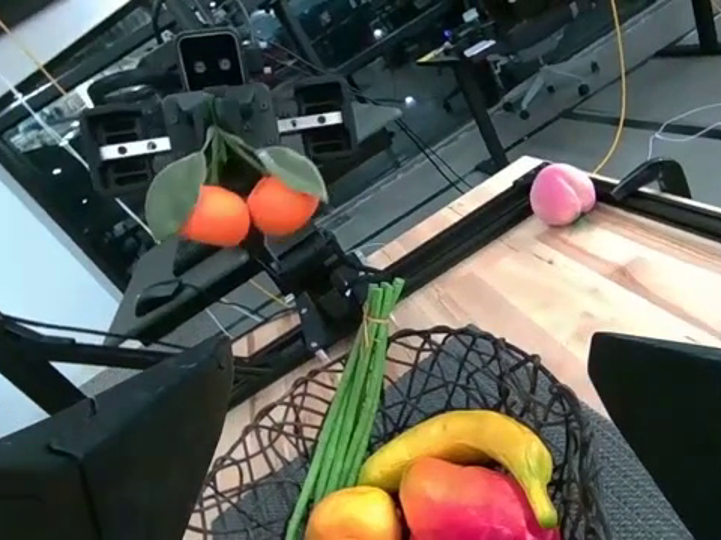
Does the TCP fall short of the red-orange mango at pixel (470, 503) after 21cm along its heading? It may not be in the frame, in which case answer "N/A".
No
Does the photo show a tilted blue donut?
No
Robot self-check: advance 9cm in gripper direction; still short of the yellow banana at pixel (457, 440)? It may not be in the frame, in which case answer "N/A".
Yes
